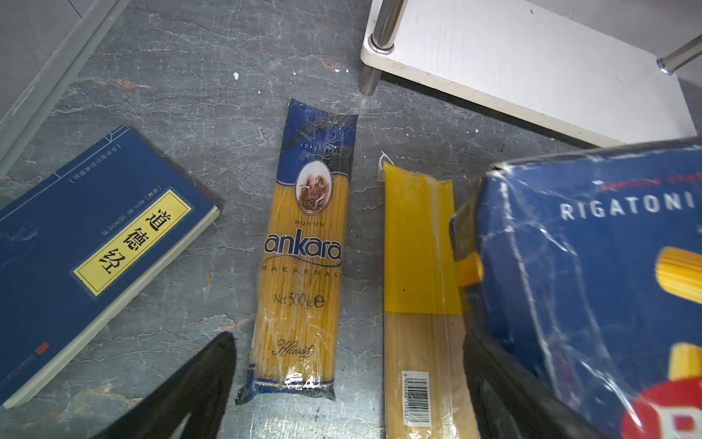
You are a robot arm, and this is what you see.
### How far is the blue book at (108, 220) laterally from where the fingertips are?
Left 21.2 centimetres.

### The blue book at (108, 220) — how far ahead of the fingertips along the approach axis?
13.1 centimetres.

